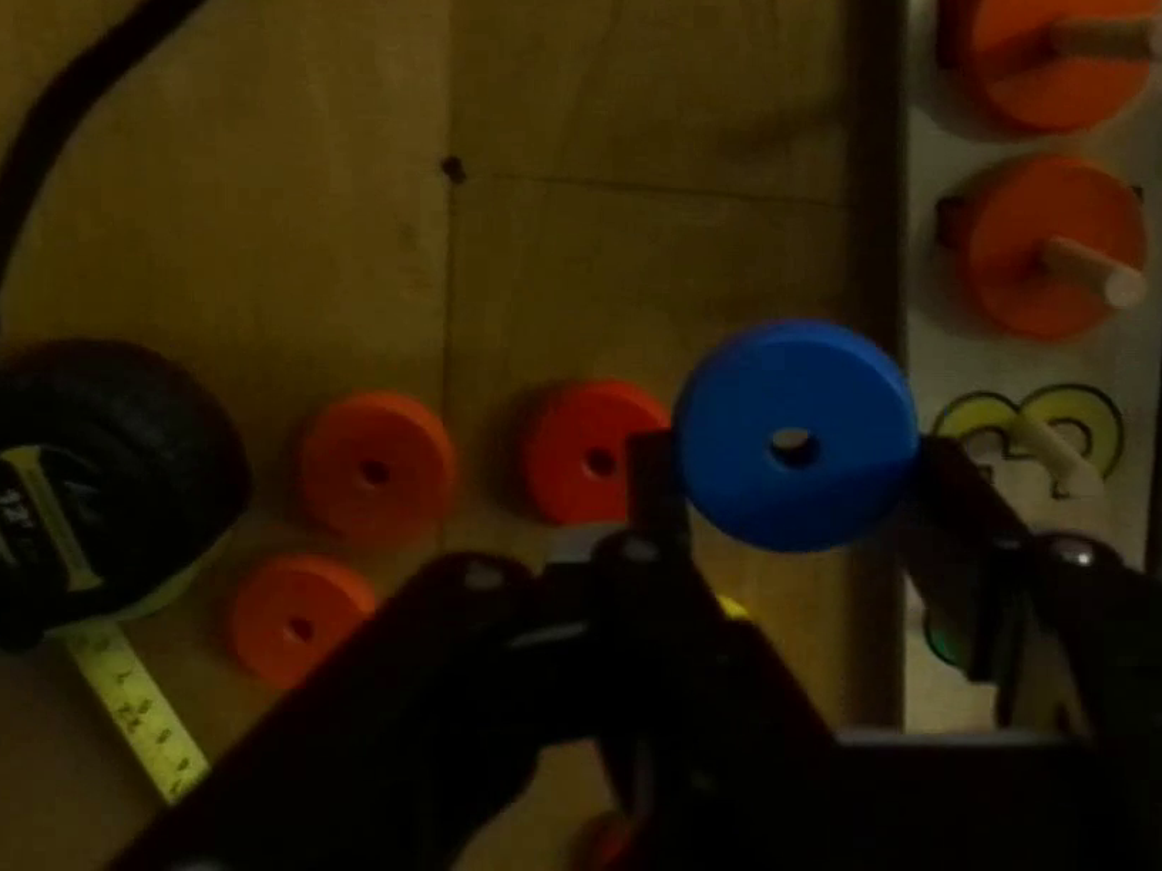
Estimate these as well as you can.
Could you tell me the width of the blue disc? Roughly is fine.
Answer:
37 mm
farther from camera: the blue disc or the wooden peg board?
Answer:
The wooden peg board
